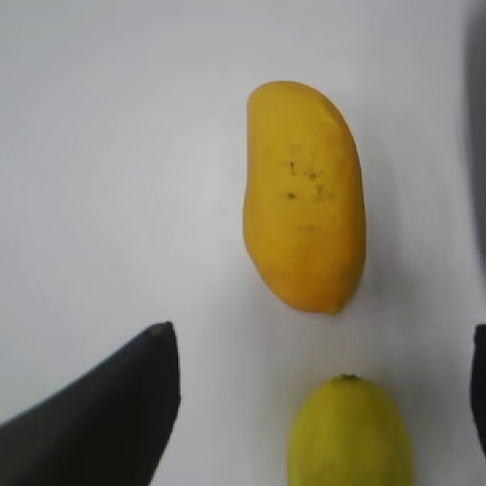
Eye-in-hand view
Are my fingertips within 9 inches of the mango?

Yes

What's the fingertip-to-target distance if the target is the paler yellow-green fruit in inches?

4.2

